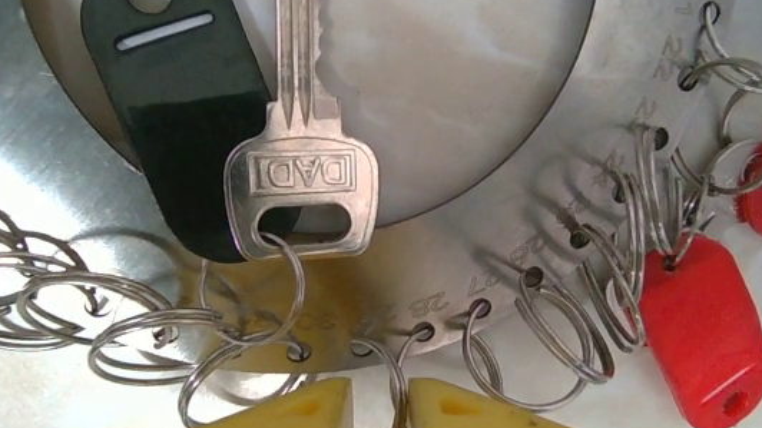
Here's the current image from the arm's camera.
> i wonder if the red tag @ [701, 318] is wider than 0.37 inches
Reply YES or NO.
YES
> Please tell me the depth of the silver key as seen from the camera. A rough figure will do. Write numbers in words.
four inches
